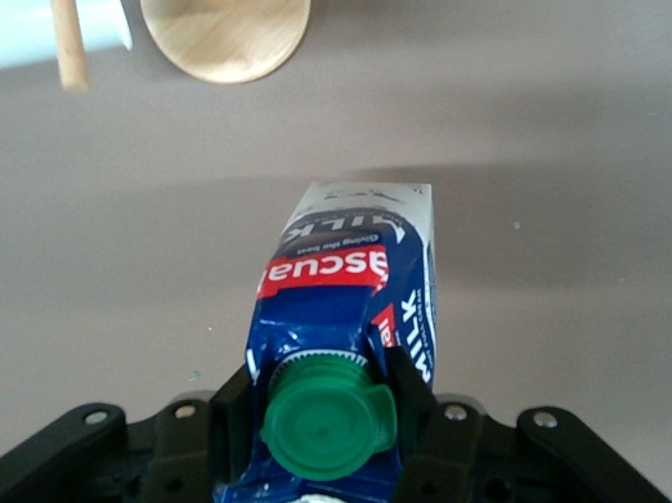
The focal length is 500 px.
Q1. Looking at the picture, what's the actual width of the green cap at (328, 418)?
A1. ~3.1 centimeters

